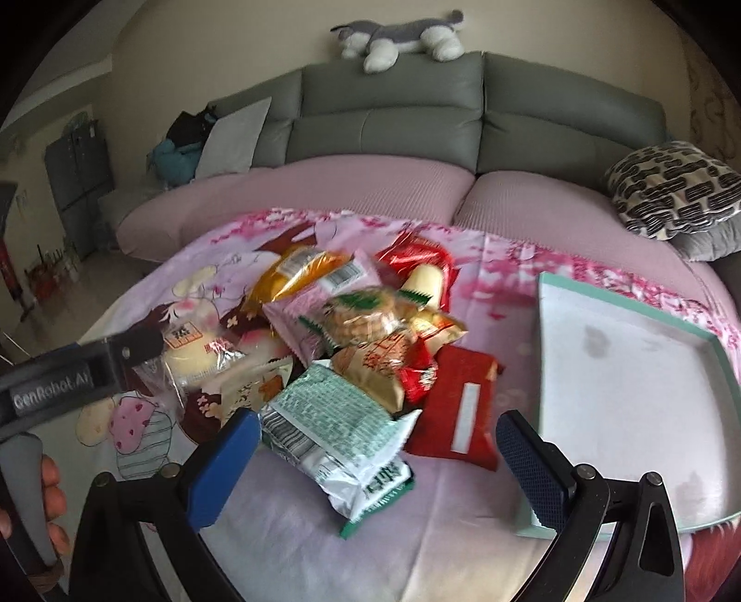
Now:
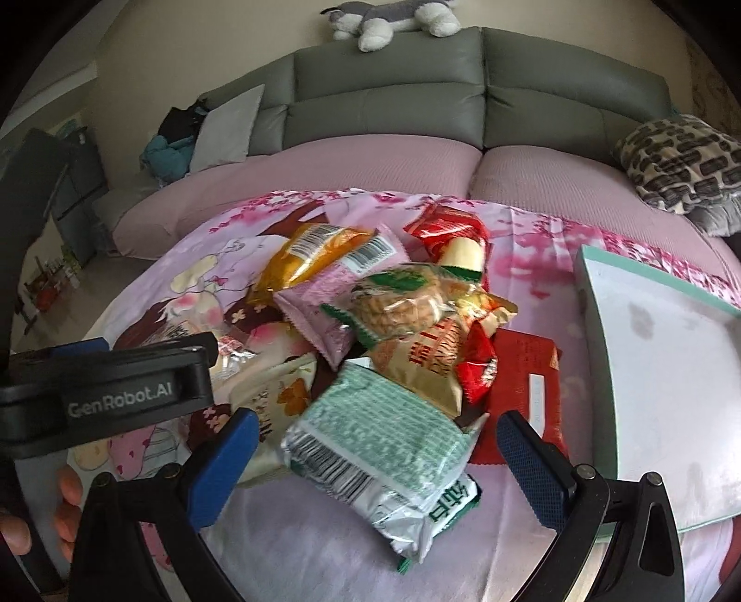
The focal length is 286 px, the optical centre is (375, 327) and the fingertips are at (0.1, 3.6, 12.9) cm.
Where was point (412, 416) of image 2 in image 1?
[354, 403]
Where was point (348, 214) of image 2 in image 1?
[335, 236]
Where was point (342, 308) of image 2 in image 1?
[315, 321]
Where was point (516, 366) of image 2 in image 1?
[454, 375]
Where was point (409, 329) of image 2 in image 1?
[364, 339]
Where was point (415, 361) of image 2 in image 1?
[368, 365]
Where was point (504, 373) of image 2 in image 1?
[442, 380]
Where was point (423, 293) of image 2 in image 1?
[377, 311]
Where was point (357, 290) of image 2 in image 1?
[327, 306]
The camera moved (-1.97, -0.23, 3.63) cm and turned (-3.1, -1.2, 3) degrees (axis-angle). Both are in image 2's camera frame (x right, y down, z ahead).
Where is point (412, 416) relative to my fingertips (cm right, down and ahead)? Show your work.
In image 1: (354, 403)
Lens distortion: small
With the camera's turn undone = (354, 403) rotated by (3.1, 1.2, -3) degrees = (364, 387)
Disparity in x = 364 - 412 = -48 px
Pixels from centre = 364 - 375 = -11 px
Depth = (focal length * move right - pixels from centre * move ahead) / disparity = (286 * (-1.97) - (-11) * 3.63) / (-48) = (-563.42 - (-39.93)) / (-48) = -523.49 / (-48) = 10.9 cm
Right of the camera = (x - centre x) * depth / focal length = (412 - 375) * 10.9 / 286 = 1.4 cm
Down from the camera = (y - centre y) * depth / focal length = (416 - 327) * 10.9 / 286 = 3.4 cm
From the fingertips = (right, down, depth) - fingertips = (1.4, 3.4, 10.9) - (0.1, 3.6, 12.9) = (1.3, -0.2, -2.0) cm
Between the fingers? yes
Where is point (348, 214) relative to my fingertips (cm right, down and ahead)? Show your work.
In image 1: (335, 236)
Lens distortion: too large to triangulate
Depth: about 31.8 cm
Right of the camera: about -3.2 cm
Down from the camera: about -13.3 cm
From the fingertips = (right, down, depth) - fingertips = (-3.2, -13.3, 31.8) - (0.1, 3.6, 12.9) = (-3.3, -16.9, 18.9) cm
Between the fingers? no
